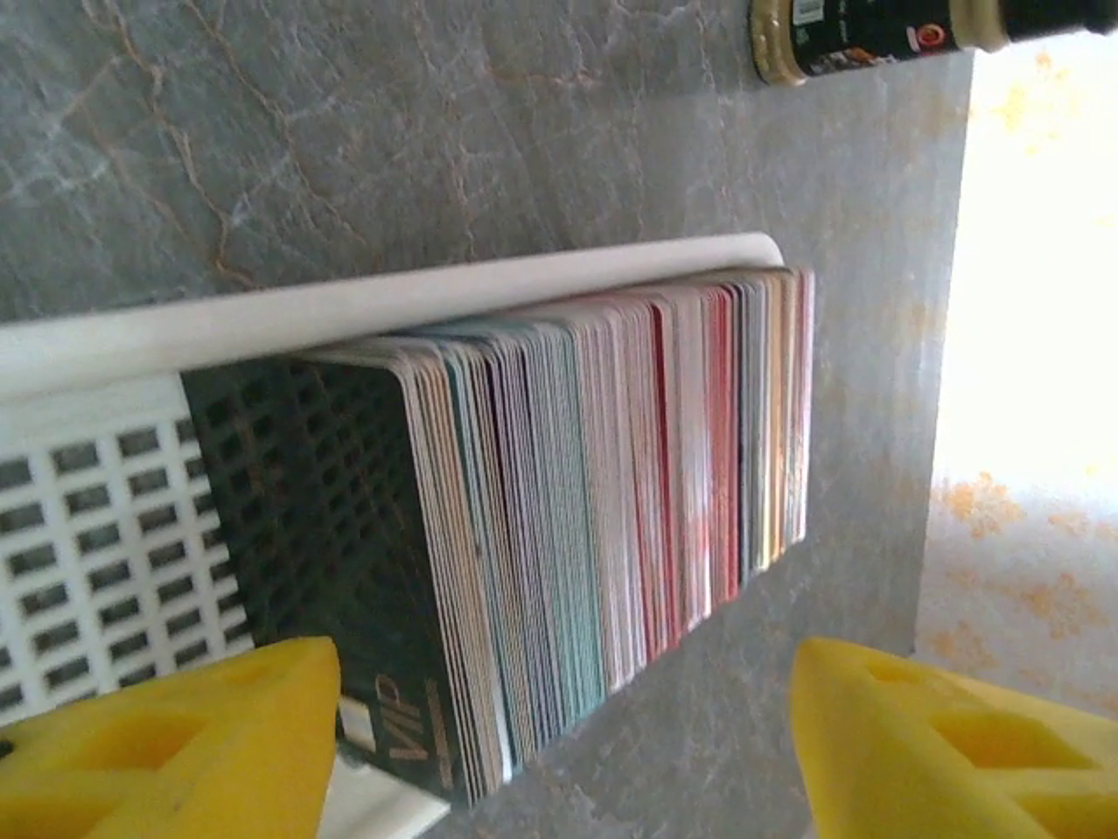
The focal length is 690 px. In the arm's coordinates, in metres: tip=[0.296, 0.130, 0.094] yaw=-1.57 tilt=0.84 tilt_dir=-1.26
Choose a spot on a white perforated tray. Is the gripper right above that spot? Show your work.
White perforated tray: at (105, 526)
Going straight down, the gripper lands at: (456, 609)
Error right in the image ≈ -0.035 m
Error up in the image ≈ 0.009 m
Image right, in the arm's axes = (cos(yaw), sin(yaw)) = (cos(-1.57), sin(-1.57)) = (0.001, -1.000)
Image up, in the arm's axes = (-sin(yaw), cos(yaw)) = (1.000, 0.001)
Move = error right · image right + error up · image up = -0.035 · (0.001, -1.000) + 0.009 · (1.000, 0.001) = (0.009, 0.035) m
Target = tip + move = (0.296, 0.130) + (0.009, 0.035) = (0.305, 0.165) m
Distance to move = √(0.009² + 0.035²) = 0.036 m
Lined up (within 0.02 m)? 0.036 ≥ 0.02, so no
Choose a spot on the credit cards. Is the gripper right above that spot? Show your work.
Credit cards: at (594, 507)
Going straight down, the gripper lands at: (456, 609)
Error right in the image ≈ 0.034 m
Error up in the image ≈ 0.008 m
Image right, in the arm's axes = (cos(yaw), sin(yaw)) = (cos(-1.57), sin(-1.57)) = (0.001, -1.000)
Image up, in the arm's axes = (-sin(yaw), cos(yaw)) = (1.000, 0.001)
Move = error right · image right + error up · image up = 0.034 · (0.001, -1.000) + 0.008 · (1.000, 0.001) = (0.008, -0.034) m
Target = tip + move = (0.296, 0.130) + (0.008, -0.034) = (0.304, 0.096) m
Distance to move = √(0.008² + (-0.034)²) = 0.035 m
Lined up (within 0.02 m)? 0.035 ≥ 0.02, so no
